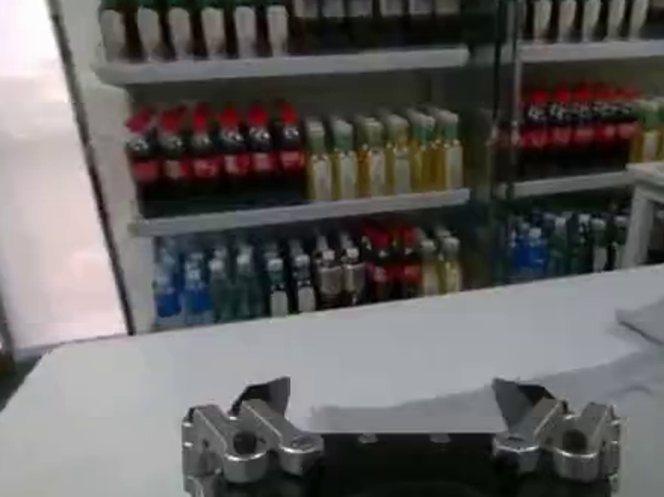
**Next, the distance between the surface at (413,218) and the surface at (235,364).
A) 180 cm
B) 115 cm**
B)

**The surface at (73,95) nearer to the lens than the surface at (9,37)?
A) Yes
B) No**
A)

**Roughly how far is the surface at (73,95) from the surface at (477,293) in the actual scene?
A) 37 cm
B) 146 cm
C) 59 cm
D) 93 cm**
D)

